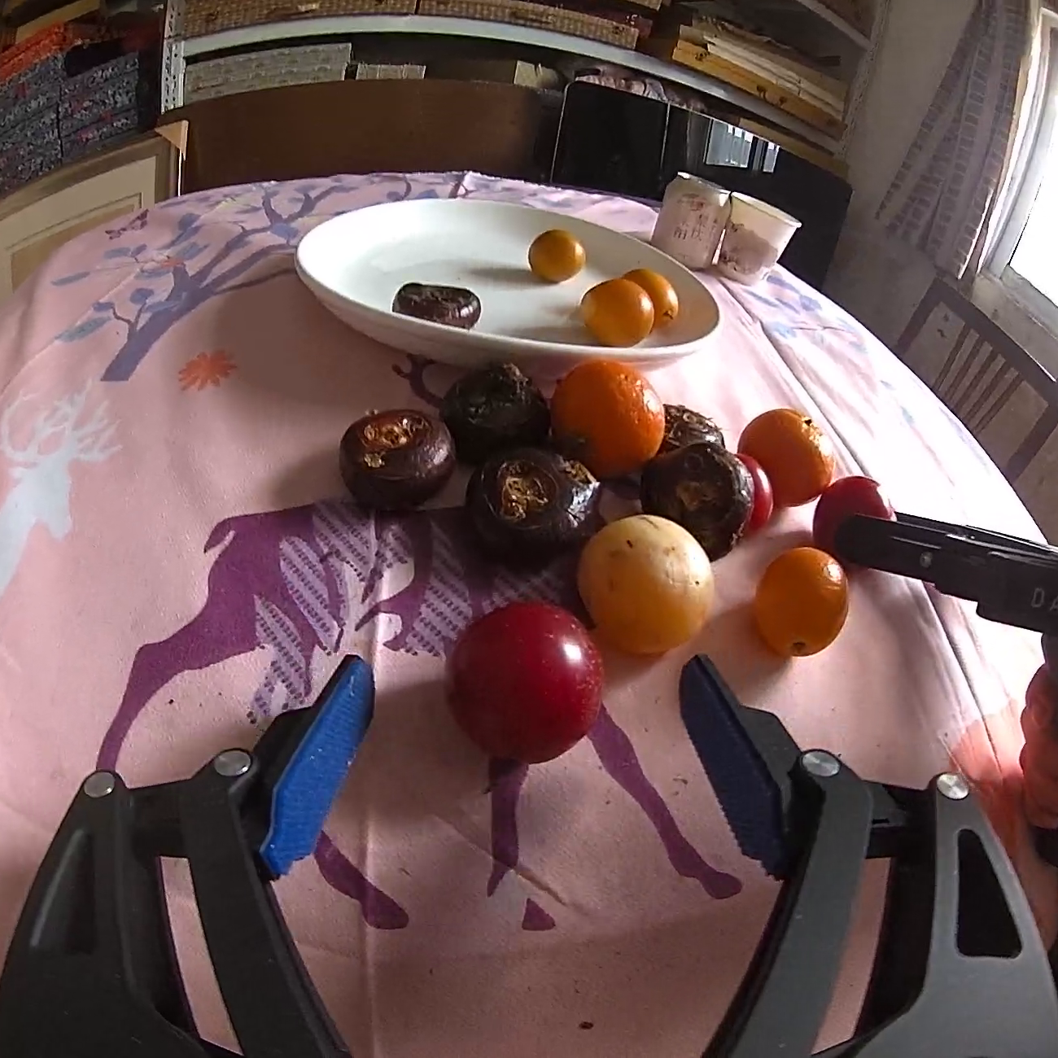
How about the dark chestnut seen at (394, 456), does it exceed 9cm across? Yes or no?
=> no
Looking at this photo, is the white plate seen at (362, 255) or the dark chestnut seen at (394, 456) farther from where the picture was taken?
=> the white plate
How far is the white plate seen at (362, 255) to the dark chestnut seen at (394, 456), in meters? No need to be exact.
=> 0.20m
